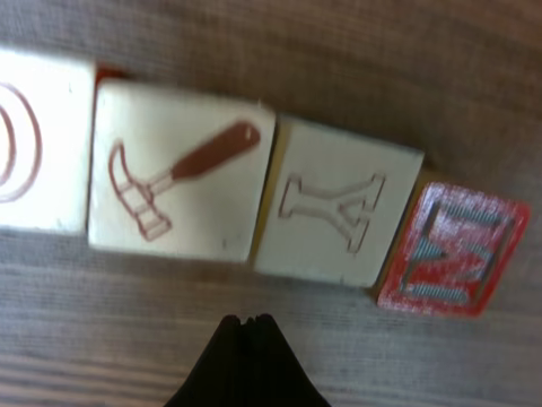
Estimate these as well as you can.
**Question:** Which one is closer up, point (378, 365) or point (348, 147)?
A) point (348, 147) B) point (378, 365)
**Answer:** A) point (348, 147)

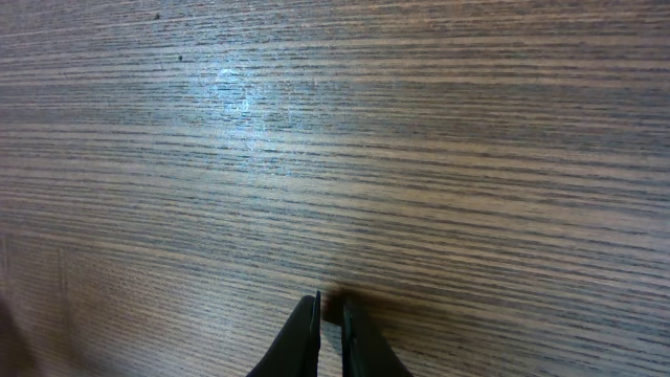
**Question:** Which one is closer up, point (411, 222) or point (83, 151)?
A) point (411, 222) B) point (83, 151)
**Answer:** A) point (411, 222)

